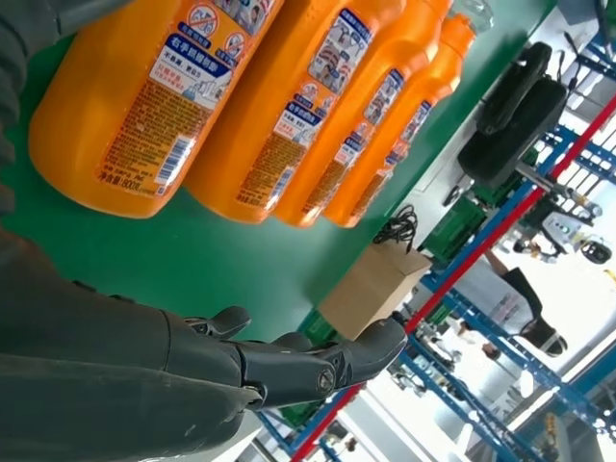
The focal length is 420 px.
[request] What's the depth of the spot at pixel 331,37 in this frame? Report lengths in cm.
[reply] 29.1
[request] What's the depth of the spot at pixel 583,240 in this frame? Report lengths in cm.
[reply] 404.0
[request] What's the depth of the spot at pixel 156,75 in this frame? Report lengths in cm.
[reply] 20.6
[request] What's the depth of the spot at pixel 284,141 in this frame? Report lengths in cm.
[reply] 31.4
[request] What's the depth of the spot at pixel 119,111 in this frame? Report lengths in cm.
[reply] 20.6
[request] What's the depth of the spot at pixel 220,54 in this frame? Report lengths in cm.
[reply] 22.2
